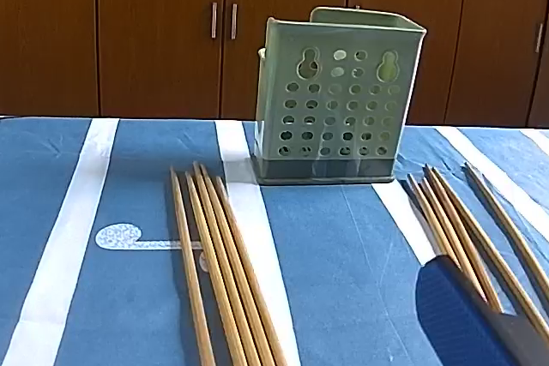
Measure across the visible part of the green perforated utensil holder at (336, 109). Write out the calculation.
Real span ≈ 15.6 cm
Opposite edges: (334, 182), (345, 8)
Apparent span = sqrt((345 - 334)^2 + (182 - 8)^2) = 174 px
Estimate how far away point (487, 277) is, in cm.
31.6
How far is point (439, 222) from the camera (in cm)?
38.6
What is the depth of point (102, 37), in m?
1.553
